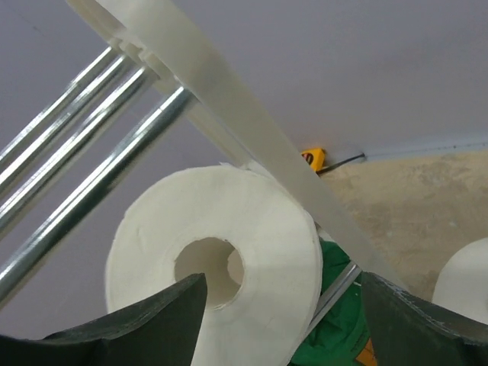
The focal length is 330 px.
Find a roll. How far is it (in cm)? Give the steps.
Location: (214, 223)
Opposite edges: (117, 233), (317, 300)
Size in the image = sqrt((317 - 117)**2 + (300 - 233)**2) = 211 px
Actual size ~ 11.2 cm
Distance = focal length * actual size / size in the image = 330 * 11.2 / 211 = 17.5 cm
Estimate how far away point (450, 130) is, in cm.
44.6
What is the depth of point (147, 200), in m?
0.177
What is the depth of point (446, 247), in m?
0.384
